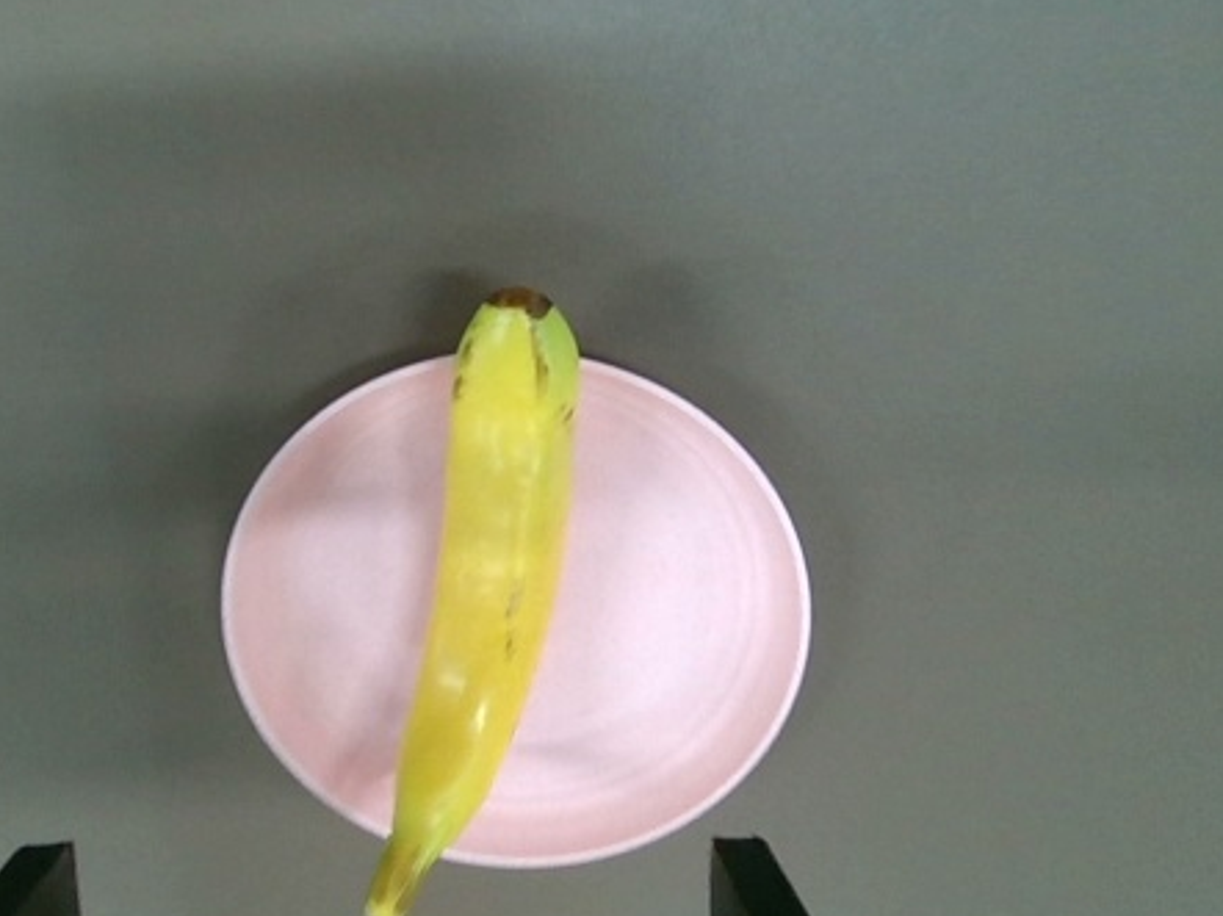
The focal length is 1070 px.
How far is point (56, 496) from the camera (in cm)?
38.3
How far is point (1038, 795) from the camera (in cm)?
40.1
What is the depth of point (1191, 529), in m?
0.36
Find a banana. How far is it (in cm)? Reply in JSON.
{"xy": [496, 579], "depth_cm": 31.3}
